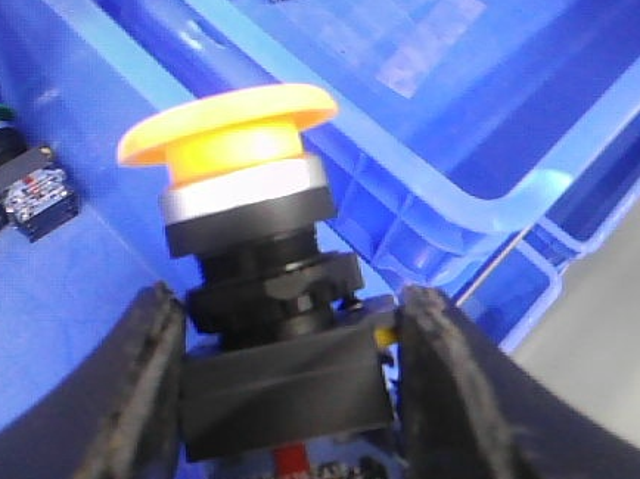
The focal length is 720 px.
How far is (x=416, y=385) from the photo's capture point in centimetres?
10.5

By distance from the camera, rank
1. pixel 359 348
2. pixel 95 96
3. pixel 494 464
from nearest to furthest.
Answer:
pixel 494 464 → pixel 359 348 → pixel 95 96

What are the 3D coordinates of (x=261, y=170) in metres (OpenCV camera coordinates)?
(-0.009, -0.010, 0.107)

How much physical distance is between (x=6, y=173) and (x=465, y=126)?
0.31 metres

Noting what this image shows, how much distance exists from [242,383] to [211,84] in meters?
0.25

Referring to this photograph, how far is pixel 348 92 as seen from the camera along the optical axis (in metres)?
0.52

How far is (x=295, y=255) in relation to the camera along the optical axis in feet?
0.36

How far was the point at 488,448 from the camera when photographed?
79 mm

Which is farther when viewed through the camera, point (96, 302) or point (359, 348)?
point (96, 302)

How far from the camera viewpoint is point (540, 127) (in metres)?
0.54

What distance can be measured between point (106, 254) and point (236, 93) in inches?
13.25

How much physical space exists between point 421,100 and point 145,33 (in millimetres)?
239

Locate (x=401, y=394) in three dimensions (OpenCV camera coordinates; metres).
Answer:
(0.012, 0.023, 0.111)

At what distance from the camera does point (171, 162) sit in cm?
11.1

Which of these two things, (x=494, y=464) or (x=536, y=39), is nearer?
(x=494, y=464)

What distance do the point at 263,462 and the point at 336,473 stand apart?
1.1cm

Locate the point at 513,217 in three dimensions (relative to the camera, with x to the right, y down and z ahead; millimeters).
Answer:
(76, -9, 288)

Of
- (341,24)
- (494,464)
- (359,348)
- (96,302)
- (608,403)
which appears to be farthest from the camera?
(608,403)

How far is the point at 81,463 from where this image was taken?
6.7 cm

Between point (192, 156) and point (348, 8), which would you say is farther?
point (348, 8)

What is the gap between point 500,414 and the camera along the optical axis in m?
0.08

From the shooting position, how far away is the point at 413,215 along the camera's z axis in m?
0.31
